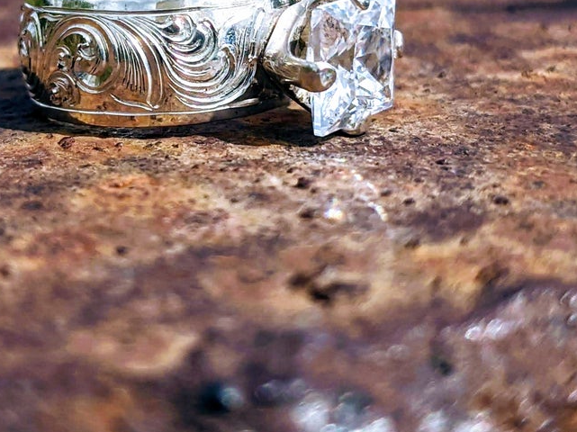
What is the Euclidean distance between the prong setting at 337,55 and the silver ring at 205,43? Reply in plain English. Estimated: 10 mm.
